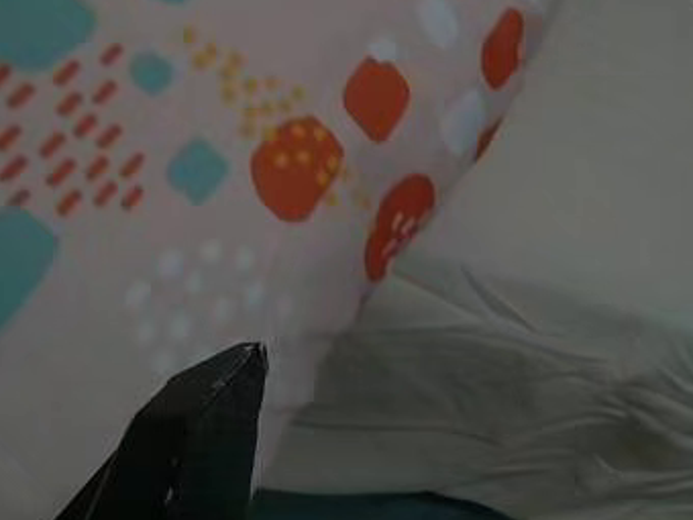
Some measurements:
The spot at pixel (331, 56) is how far from the camera?
[A] 54.8 cm [B] 29.3 cm
[B] 29.3 cm
The spot at pixel (127, 376) is how far from the camera?
[A] 50.5 cm [B] 25.0 cm
[B] 25.0 cm
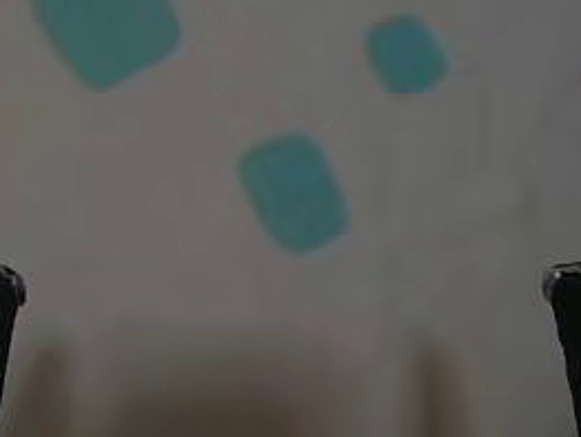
The spot at pixel (287, 189) is how far from the camera?
[A] 9.0 cm [B] 18.6 cm [C] 4.4 cm [D] 38.3 cm
[B] 18.6 cm
The spot at pixel (287, 353) is how far from the camera?
[A] 18.9 cm [B] 8.8 cm
[A] 18.9 cm
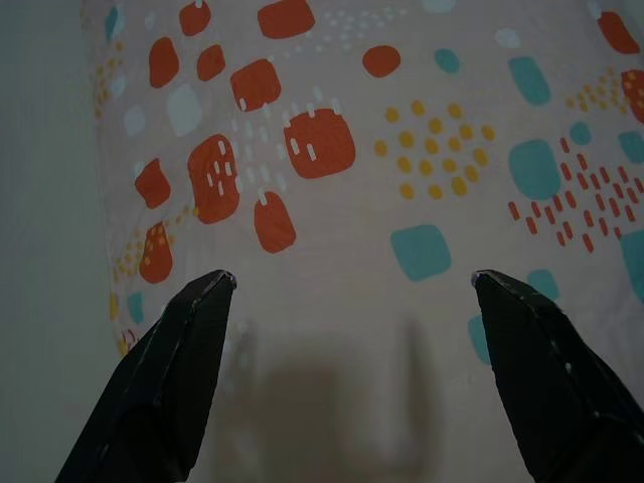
The spot at pixel (256, 153) is how far from the camera?
[A] 4.5 cm [B] 45.7 cm [C] 21.1 cm [D] 9.7 cm
[C] 21.1 cm
The spot at pixel (237, 49) is how far from the camera?
[A] 48.2 cm [B] 102.0 cm [C] 22.8 cm
[C] 22.8 cm
